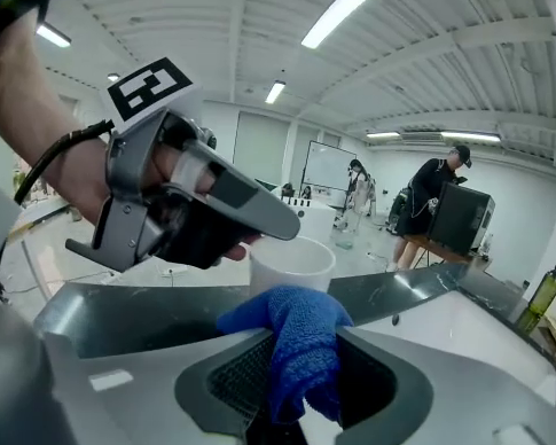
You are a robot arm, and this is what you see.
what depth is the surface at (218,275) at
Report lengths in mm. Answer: 1747
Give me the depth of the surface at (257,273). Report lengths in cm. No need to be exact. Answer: 14
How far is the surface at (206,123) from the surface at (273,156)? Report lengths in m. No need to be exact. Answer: 2.25
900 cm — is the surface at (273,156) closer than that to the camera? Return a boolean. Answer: true
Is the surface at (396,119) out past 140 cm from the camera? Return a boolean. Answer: true
